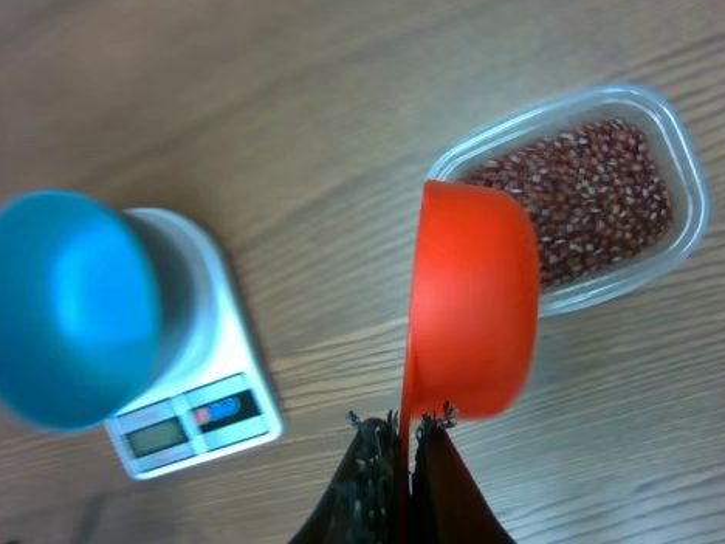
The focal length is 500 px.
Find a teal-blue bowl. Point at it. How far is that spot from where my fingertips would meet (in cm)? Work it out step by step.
Where the fingertips would meet: at (414, 447), depth ~ 9.5 cm
Teal-blue bowl: at (59, 282), depth ~ 40.4 cm
Ahead = object depth - fingertip depth = 40.4 - 9.5 = 30.9 cm
Right of the fingertips ~ -28.9 cm
Down from the fingertips ~ -1.9 cm
Straight-line distance = sqrt(ahead**2 + right**2 + down**2) = sqrt(30.9**2 + (-28.9)**2 + (-1.9)**2) = 42.4 cm
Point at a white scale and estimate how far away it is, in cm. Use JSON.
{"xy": [205, 414], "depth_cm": 41.6}
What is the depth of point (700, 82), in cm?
34.0
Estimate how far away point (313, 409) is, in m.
0.41
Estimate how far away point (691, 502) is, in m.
0.35
